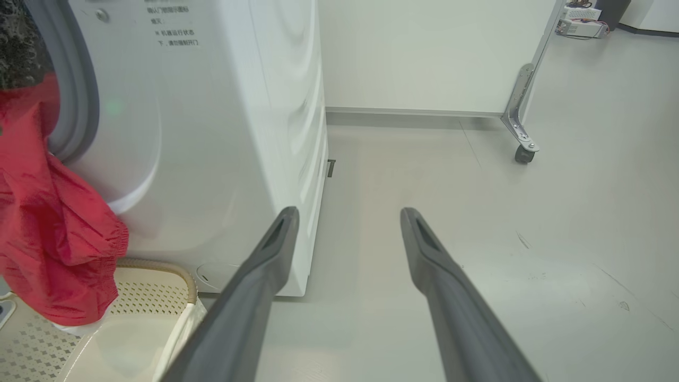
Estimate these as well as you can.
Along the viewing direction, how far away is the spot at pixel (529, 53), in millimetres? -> 714 millimetres
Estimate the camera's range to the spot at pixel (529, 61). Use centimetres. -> 73.0 centimetres
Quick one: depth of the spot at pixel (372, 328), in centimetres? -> 43.7 centimetres
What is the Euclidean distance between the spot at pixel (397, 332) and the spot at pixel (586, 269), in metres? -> 0.409 metres
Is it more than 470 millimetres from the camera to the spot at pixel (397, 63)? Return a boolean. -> True
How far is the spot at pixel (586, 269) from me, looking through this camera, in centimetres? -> 49.9 centimetres
